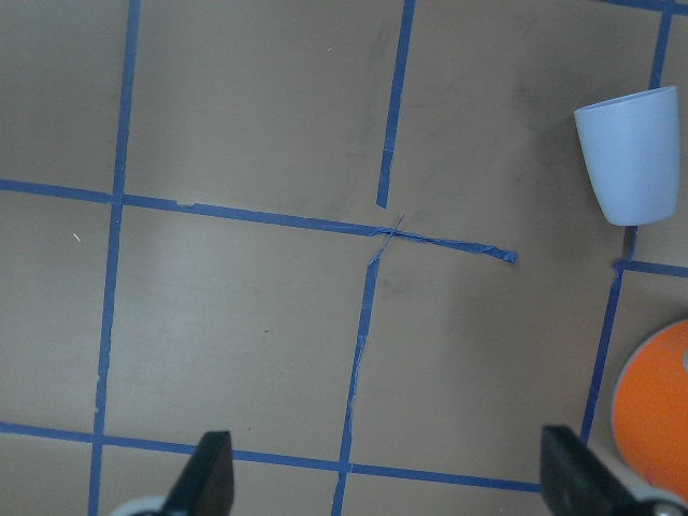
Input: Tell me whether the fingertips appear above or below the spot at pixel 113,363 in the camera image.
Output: Below.
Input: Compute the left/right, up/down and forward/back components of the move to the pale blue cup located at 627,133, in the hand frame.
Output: Right by 8 inches / up by 5 inches / forward by 10 inches.
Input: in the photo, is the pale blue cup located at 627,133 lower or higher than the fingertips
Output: Higher.
